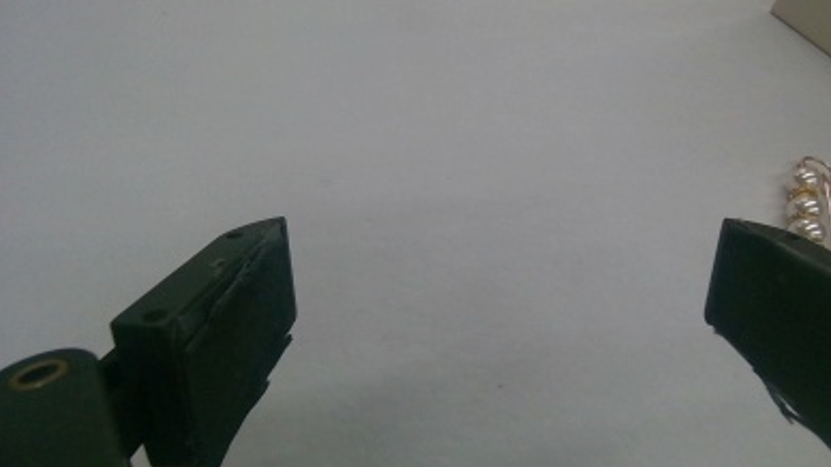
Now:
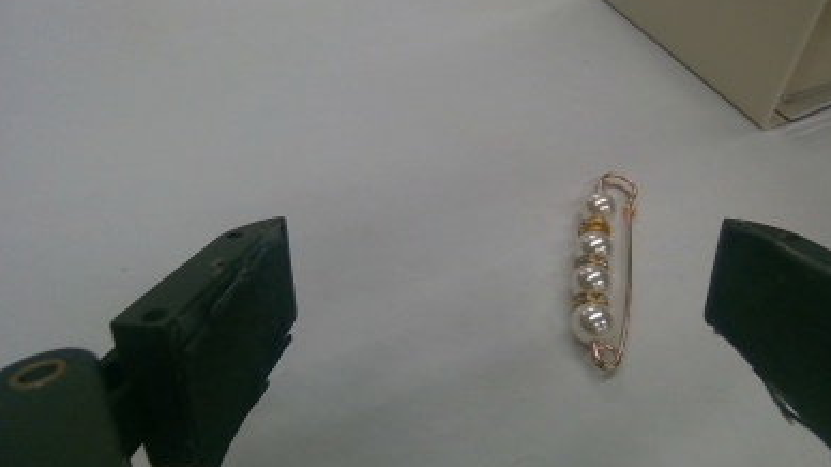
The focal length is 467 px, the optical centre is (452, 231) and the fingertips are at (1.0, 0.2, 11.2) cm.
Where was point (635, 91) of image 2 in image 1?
[819, 97]
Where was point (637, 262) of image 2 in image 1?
out of view
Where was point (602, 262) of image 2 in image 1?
[817, 219]
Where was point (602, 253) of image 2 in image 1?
[816, 212]
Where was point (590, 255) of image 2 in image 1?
[804, 214]
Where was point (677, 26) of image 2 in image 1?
out of view
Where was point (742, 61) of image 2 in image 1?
out of view
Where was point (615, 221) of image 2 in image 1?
[820, 193]
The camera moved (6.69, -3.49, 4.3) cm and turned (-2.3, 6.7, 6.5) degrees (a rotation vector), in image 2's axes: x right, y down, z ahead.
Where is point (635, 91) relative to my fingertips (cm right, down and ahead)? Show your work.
Same point in image 1: (819, 97)
Lens distortion: small
Corrected for the turn = (819, 97) rotated by (2.3, -6.7, -6.5) degrees = (725, 52)
Shift in x = 725 - 635 = 90 px
Pixels from centre = 725 - 452 = 273 px
Depth = (focal length × move right - pixels from centre × move ahead) / shift = (467 × 6.69 - 273 × 4.3) / 90 = (3124.23 - 1173.9) / 90 = 1950.33 / 90 = 21.7 cm
Right of the camera = (x - centre x) × depth / focal length = (635 - 452) × 21.7 / 467 = 8.5 cm
Down from the camera = (y - centre y) × depth / focal length = (91 - 231) × 21.7 / 467 = -6.5 cm
Offset = (right, down, depth) - fingertips = (8.5, -6.5, 21.7) - (1.0, 0.2, 11.2) = (7.5, -6.7, 10.5) cm
If I closed now, would that point be between the fingertips? no
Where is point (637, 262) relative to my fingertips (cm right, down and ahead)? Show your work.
Same point in image 1: out of view, so can't triangulate
Depth by eye ≈ 15.2 cm
Right of the camera = (x - centre x) × depth / focal length = (637 - 452) × 15.2 / 467 = 6.0 cm
Down from the camera = (y - centre y) × depth / focal length = (262 - 231) × 15.2 / 467 = 1.0 cm
Offset = (right, down, depth) - fingertips = (6.0, 1.0, 15.2) - (1.0, 0.2, 11.2) = (5.0, 0.8, 4.0) cm
If I closed now, would that point be between the fingertips? no
